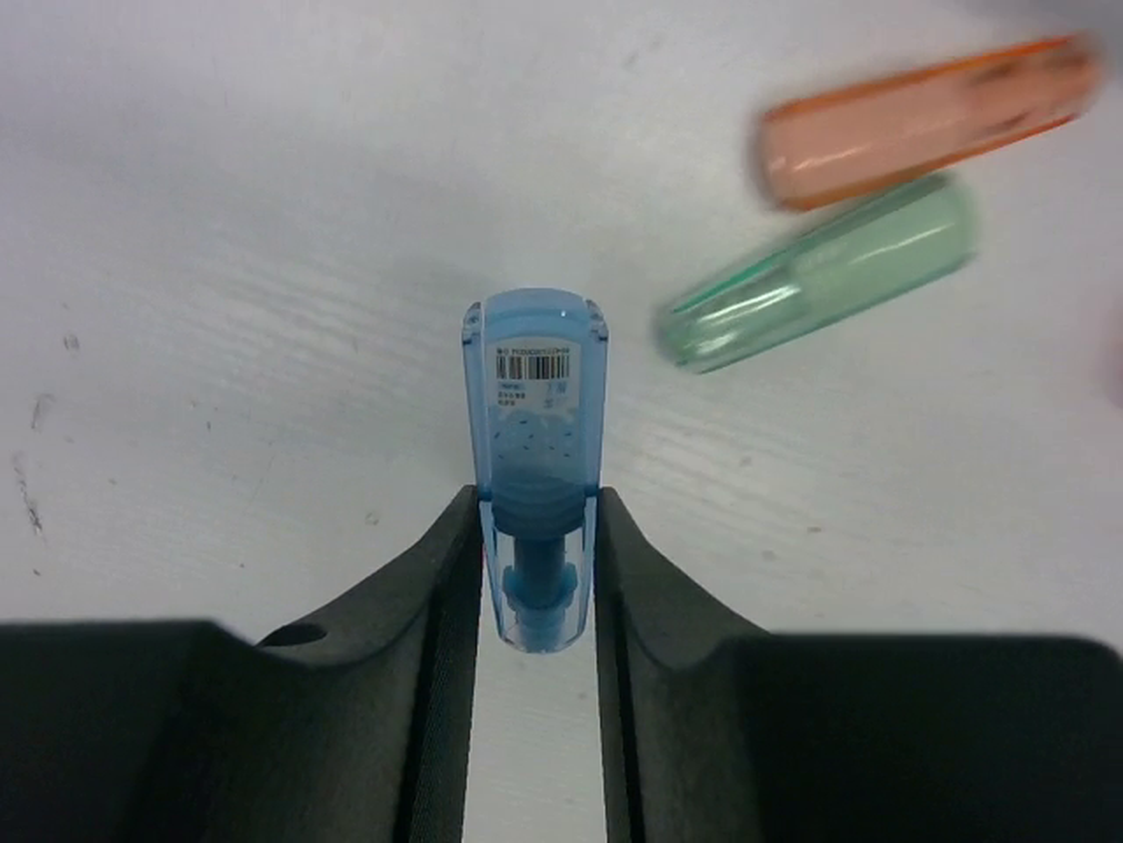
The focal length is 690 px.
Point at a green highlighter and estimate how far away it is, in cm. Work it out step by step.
Position in the image: (909, 236)
Endpoints: (664, 346), (971, 207)
Span in the image = √((971 - 664)² + (346 - 207)²) = 337 px
Actual span ≈ 9.7 cm
Distance = focal length · actual span / span in the image = 690 · 9.7 / 337 = 19.9 cm
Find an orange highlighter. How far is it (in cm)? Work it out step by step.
Position in the image: (871, 136)
Endpoints: (921, 69), (946, 166)
Span in the image = √((946 - 921)² + (166 - 69)²) = 100 px
Actual span ≈ 2.7 cm
Distance = focal length · actual span / span in the image = 690 · 2.7 / 100 = 18.6 cm
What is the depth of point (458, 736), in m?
0.10
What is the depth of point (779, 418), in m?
0.21
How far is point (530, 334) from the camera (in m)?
0.13
